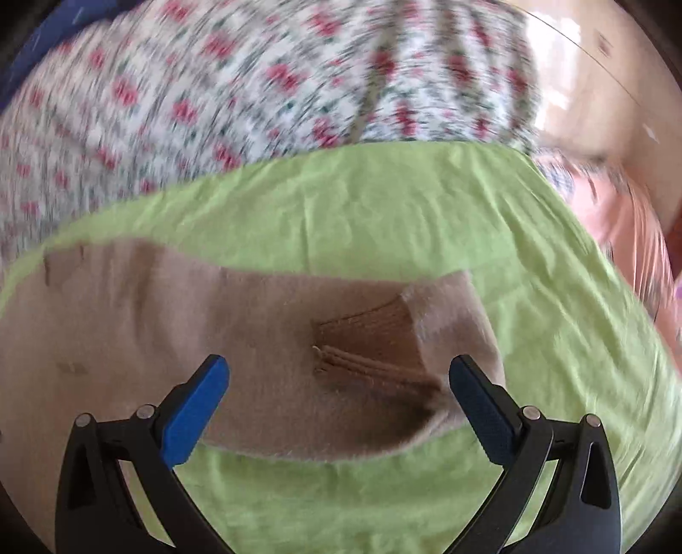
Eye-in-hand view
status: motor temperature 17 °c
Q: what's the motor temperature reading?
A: 17 °c
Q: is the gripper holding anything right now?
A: no, its jaws are open and not gripping anything.
Q: How far away does point (217, 139) sit from the point where this was shot in millimetres? Leave out the unit.
A: 299
Q: Need to know the nearer one: point (475, 120) or the green sheet at (384, 213).
A: green sheet at (384, 213)
Q: Okay, how far behind point (507, 297) does point (283, 206) sit in millimetres? Leave out the unit.
A: 68
Q: Depth estimate for point (307, 238), please. Use millimetres. Leave out the unit.
A: 236
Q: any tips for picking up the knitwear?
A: pinch a fold gently and lift slowly so it doesn't stretch
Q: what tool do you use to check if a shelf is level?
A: a spirit level
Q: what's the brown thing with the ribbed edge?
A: a knitted garment, with a sleeve showing
